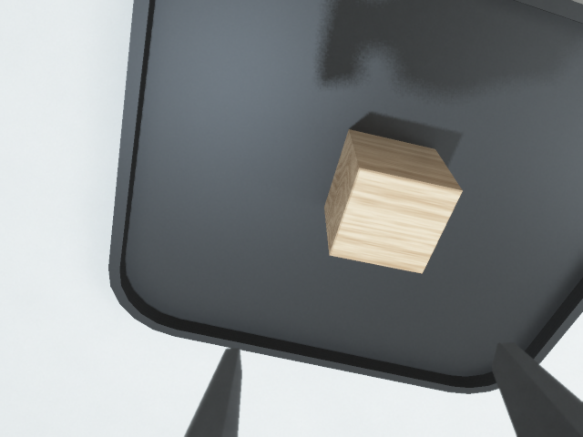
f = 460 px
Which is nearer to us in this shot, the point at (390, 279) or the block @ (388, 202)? block @ (388, 202)
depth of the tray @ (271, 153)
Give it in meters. 0.250
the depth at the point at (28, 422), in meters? 0.381
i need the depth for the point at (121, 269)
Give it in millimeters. 284
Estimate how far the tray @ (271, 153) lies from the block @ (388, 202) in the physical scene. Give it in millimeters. 74
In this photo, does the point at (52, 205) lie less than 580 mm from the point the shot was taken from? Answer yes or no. Yes
